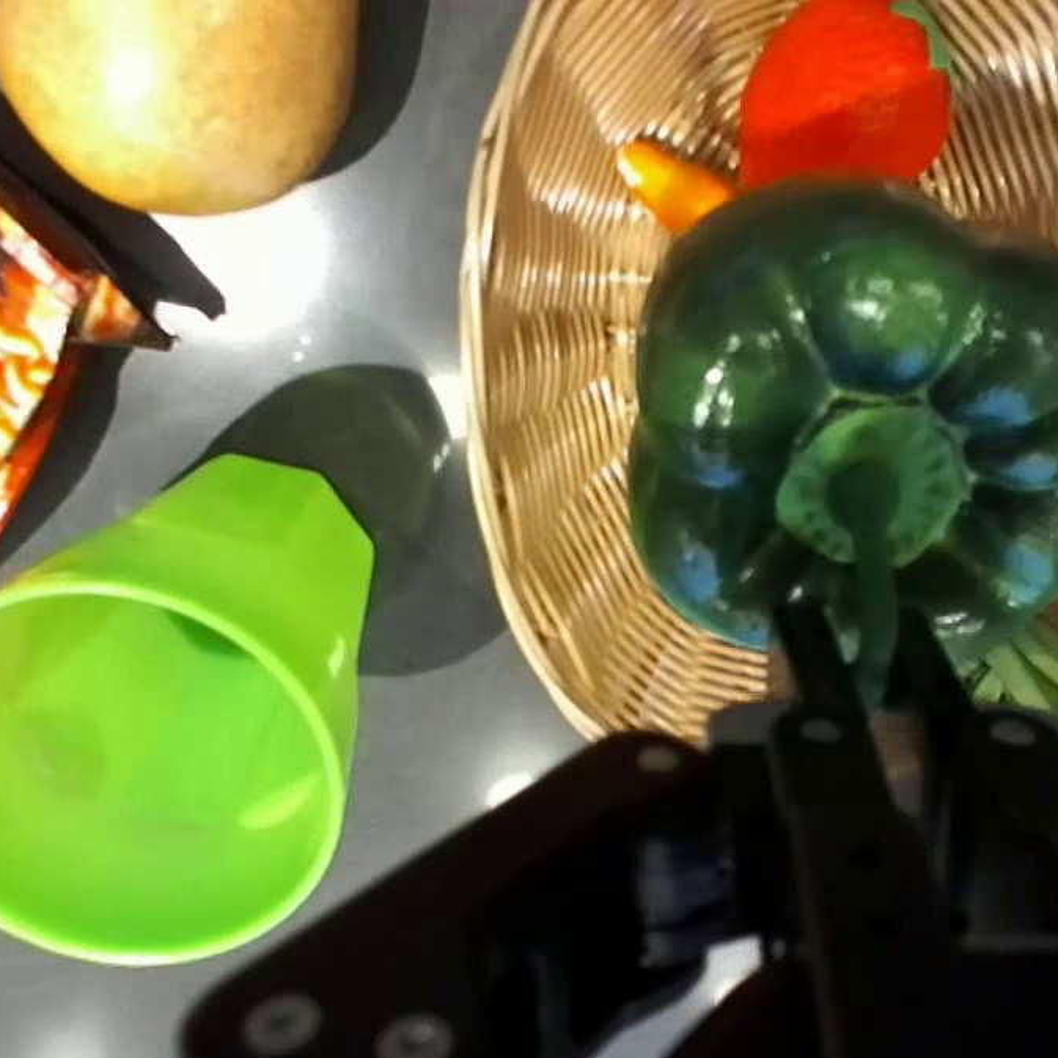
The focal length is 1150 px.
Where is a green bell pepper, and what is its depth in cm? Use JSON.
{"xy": [881, 367], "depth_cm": 17.2}
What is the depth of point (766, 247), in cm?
17.1
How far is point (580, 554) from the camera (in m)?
0.293
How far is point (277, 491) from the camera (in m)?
0.288
